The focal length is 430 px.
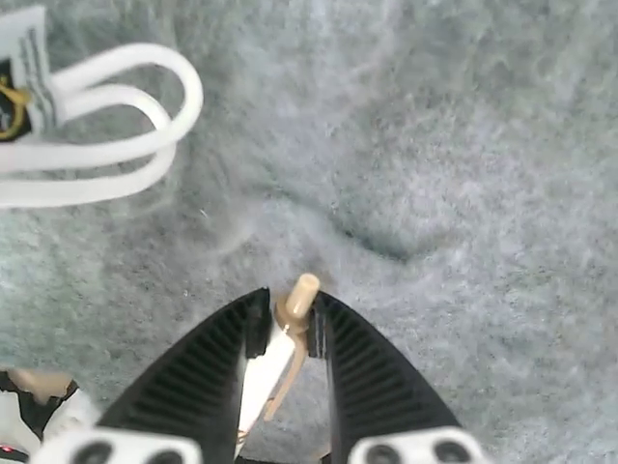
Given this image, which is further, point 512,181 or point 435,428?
point 512,181

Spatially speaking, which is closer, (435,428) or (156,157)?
(435,428)

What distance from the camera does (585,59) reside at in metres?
0.157

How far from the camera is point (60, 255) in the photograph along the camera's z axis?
0.195 m

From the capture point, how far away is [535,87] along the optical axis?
0.162 meters

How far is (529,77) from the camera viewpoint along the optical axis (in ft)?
0.524

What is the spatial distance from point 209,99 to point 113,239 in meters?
0.078

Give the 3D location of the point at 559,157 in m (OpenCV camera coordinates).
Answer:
(0.097, -0.030, 0.175)

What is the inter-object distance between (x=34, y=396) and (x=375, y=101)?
0.768 feet

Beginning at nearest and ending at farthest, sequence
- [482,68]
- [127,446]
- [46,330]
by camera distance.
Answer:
[127,446]
[482,68]
[46,330]

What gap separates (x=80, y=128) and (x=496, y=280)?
189mm

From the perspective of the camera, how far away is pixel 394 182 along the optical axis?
0.179m

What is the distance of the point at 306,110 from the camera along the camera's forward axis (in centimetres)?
16.4

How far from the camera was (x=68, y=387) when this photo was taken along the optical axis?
234 mm

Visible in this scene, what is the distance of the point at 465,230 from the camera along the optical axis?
19.1 cm

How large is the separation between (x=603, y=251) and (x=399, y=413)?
0.528ft

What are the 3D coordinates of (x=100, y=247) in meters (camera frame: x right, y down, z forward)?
(-0.096, 0.007, 0.194)

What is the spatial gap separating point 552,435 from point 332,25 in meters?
0.262

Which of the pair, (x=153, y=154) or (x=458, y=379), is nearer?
(x=153, y=154)

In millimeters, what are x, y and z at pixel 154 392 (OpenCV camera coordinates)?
(-33, 33, 89)

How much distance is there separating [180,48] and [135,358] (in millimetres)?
156

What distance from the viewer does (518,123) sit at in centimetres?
16.8

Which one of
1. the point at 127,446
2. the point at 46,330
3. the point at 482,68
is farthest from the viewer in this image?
the point at 46,330
